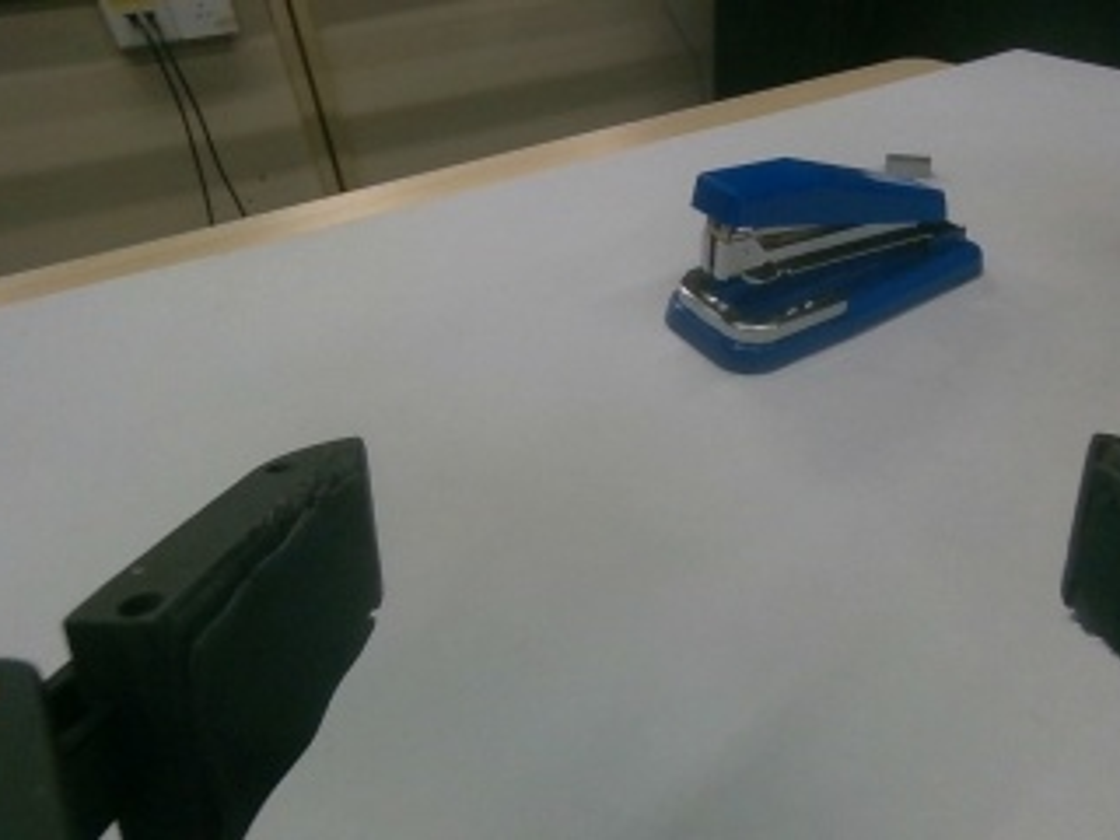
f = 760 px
the blue stapler tip-to-tip length: 10.9 cm
the blue stapler camera depth: 28.8 cm
the blue stapler measured width: 6.8 cm
